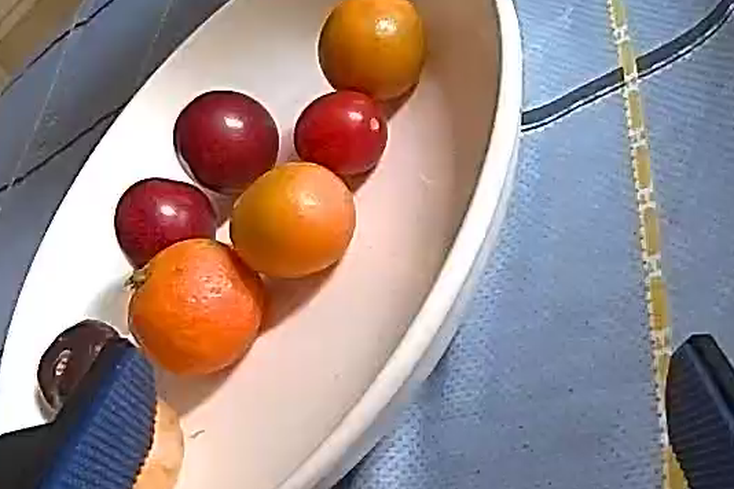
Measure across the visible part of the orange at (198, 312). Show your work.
Real size ≈ 4.1 cm
Edge pixels: (149, 263), (241, 355)
Apparent size = √((241 - 149)² + (355 - 263)²) = 130 px
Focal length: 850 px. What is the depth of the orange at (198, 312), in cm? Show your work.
Distance = focal length · real size / apparent size = 850 · 4.1 / 130 = 26.8 cm
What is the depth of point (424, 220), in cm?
25.1
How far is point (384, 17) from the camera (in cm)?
27.8
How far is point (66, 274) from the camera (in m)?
0.36
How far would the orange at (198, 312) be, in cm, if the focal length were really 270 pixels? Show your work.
Distance = focal length · real size / apparent size = 270 · 4.1 / 130 = 8.5 cm
